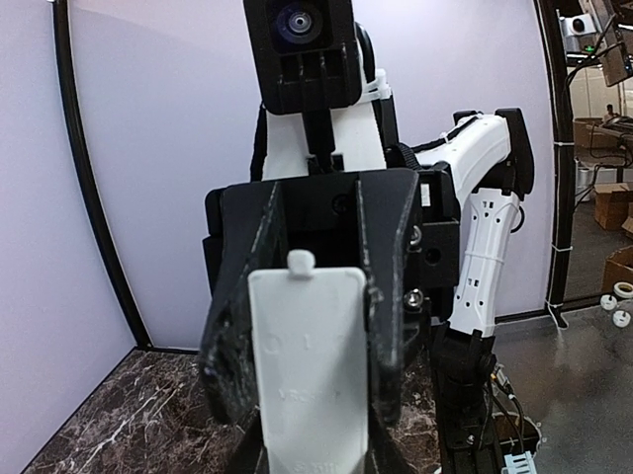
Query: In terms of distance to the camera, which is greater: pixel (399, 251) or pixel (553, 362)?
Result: pixel (553, 362)
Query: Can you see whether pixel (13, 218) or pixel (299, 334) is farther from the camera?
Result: pixel (13, 218)
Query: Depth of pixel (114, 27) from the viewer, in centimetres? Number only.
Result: 56.8
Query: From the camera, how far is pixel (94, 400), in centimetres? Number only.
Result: 58.3
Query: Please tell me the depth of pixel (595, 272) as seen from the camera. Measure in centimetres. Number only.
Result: 179.1
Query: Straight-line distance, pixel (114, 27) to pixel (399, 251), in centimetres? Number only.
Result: 82.2
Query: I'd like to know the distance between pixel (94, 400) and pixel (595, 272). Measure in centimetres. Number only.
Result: 278.3
